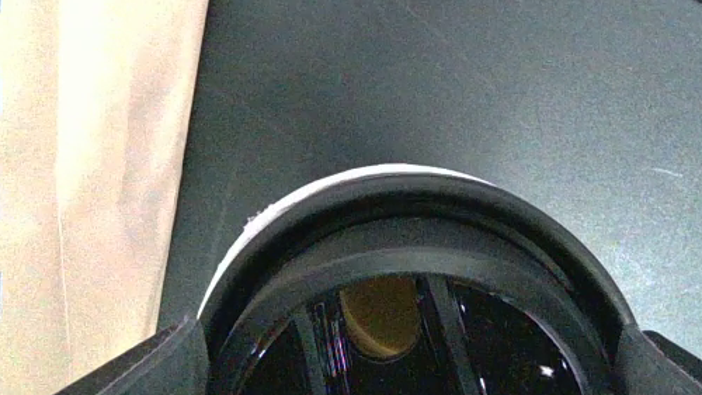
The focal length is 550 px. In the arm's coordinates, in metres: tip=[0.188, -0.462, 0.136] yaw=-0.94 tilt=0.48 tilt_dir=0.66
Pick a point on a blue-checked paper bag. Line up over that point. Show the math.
Blue-checked paper bag: pixel (80, 4)
Spot straight below the gripper: (414, 328)
Offset right in the image ~ -0.094 m
Offset up in the image ~ 0.080 m
Image right, in the arm's axes = (cos(yaw), sin(yaw)) = (cos(-0.94), sin(-0.94)) = (0.590, -0.808)
Image up, in the arm's axes = (-sin(yaw), cos(yaw)) = (0.808, 0.590)
Move = offset right * image right + offset up * image up = -0.094 * (0.590, -0.808) + 0.080 * (0.808, 0.590) = (0.009, 0.123) m
Target = tip + move = (0.188, -0.462) + (0.009, 0.123) = (0.197, -0.339) m
Distance to move = sqrt(0.009**2 + 0.123**2) = 0.123 m
Already lined up (within 0.02 m)? 0.123 >= 0.02, so no
